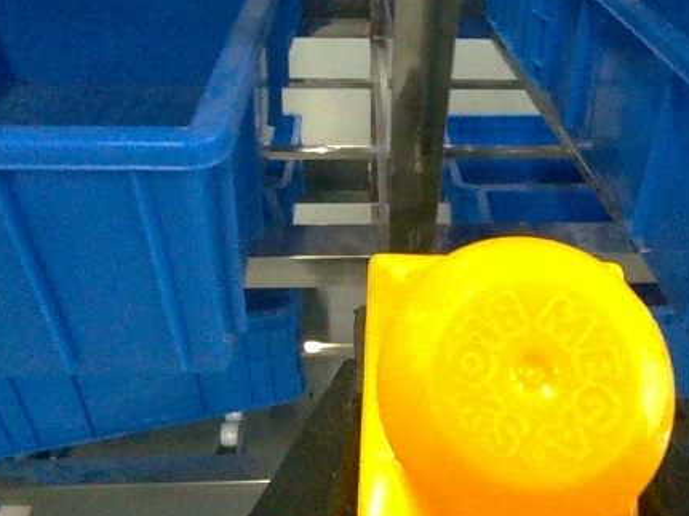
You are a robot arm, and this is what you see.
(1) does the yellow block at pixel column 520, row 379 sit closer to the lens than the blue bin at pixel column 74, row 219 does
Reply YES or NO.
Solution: YES
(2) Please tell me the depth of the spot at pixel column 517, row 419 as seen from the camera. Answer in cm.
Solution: Roughly 6.3 cm
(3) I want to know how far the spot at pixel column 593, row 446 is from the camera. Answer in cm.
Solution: Roughly 6.0 cm
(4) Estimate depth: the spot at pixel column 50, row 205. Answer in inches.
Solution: Roughly 12.6 in
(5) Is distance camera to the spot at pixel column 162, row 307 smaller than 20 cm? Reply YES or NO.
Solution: NO
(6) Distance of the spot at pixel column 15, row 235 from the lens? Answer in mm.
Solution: Roughly 325 mm
